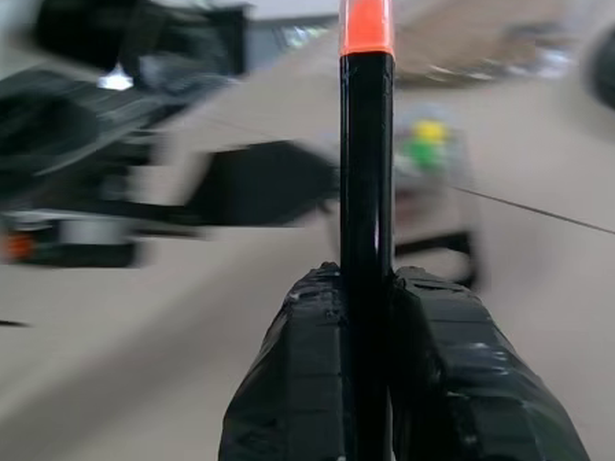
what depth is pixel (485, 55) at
19.0in
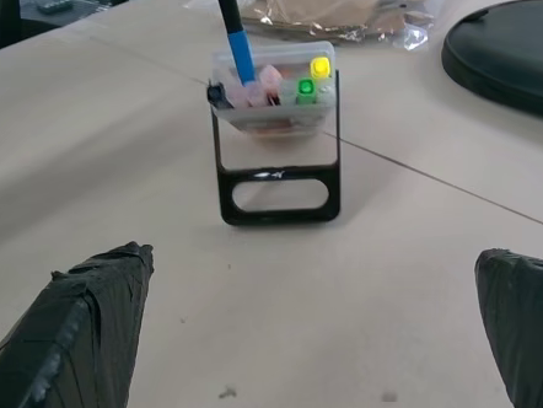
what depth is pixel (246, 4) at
20.9in
